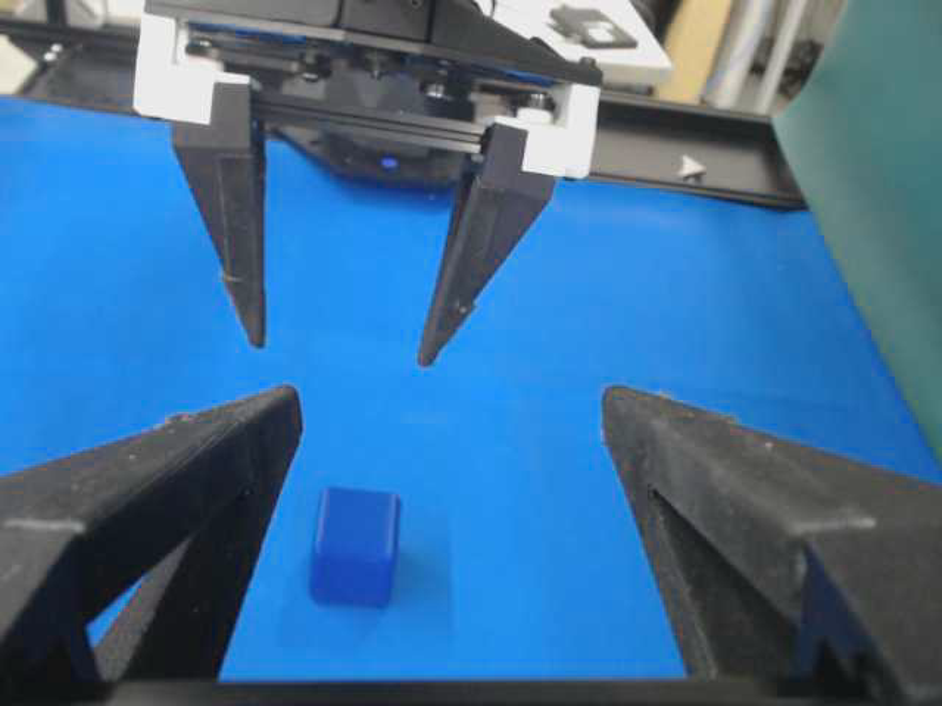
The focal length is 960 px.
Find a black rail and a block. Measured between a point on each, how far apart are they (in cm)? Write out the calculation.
Black rail: at (721, 140), depth ≈ 92.9 cm
Block: at (355, 546), depth ≈ 42.6 cm
Difference across the image ≈ 42.3 cm
Depth difference = 92.9 - 42.6 = 50.3 cm
Total distance = sqrt(difference across the image^2 + depth difference^2) = sqrt(42.3^2 + 50.3^2) = 65.7 cm
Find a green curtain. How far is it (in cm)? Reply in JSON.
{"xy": [883, 206], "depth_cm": 74.4}
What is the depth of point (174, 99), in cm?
24.5
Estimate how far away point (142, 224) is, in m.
0.66
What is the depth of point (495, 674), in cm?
43.4
